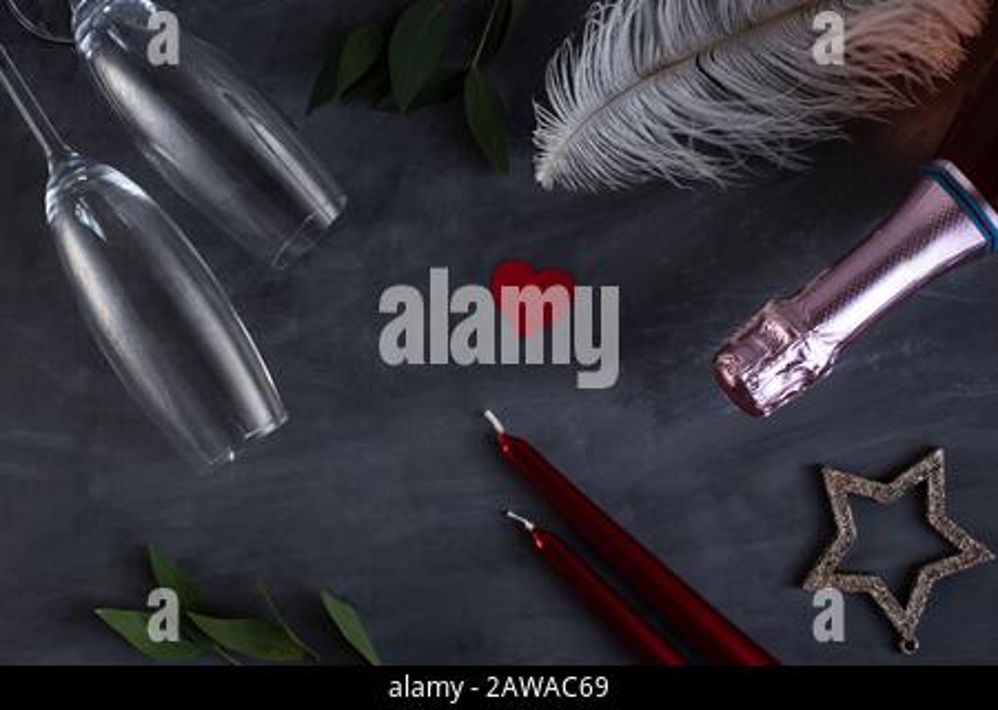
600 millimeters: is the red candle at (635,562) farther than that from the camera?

yes

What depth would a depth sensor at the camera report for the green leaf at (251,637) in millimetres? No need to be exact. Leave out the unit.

1040

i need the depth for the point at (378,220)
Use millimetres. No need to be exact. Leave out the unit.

1052

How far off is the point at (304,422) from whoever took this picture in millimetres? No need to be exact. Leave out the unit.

1054

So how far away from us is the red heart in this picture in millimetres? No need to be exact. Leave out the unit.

1052

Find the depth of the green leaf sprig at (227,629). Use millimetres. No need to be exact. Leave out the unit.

1036

